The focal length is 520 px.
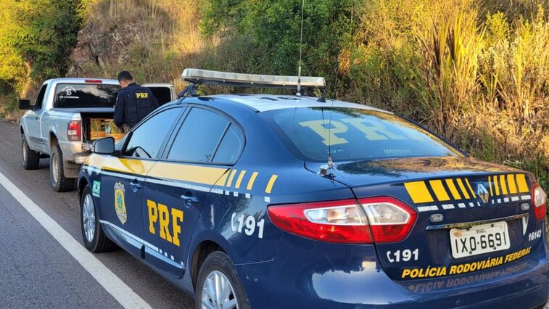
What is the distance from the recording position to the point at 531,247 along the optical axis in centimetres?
280

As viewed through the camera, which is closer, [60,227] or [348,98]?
[60,227]

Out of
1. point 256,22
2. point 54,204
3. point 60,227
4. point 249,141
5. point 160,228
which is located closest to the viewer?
point 249,141

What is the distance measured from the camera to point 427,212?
2371 millimetres

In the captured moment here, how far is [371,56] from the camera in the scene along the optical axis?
27.2 ft

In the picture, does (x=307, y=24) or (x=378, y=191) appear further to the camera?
(x=307, y=24)

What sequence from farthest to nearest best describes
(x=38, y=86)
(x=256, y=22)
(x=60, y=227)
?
1. (x=38, y=86)
2. (x=256, y=22)
3. (x=60, y=227)

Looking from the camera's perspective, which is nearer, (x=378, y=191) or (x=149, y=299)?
(x=378, y=191)

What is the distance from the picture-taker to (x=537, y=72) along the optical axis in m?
6.17

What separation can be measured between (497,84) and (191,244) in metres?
4.92

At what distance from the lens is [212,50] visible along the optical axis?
50.2 feet

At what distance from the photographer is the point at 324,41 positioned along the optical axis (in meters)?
9.54

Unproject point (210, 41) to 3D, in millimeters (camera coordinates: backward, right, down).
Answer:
(-15959, -1941, -3426)

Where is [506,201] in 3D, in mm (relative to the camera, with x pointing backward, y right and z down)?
(-2637, 1183, 239)

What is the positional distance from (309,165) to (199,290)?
3.47 ft

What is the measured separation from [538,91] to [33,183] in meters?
8.00

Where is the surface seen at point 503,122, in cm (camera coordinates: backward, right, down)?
(-603, 266, -37)

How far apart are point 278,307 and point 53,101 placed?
7.98 metres

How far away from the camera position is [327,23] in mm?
9504

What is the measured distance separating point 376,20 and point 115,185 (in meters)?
5.88

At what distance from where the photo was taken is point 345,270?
230 cm

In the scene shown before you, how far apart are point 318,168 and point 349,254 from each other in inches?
21.0

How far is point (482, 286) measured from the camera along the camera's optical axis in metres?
2.48
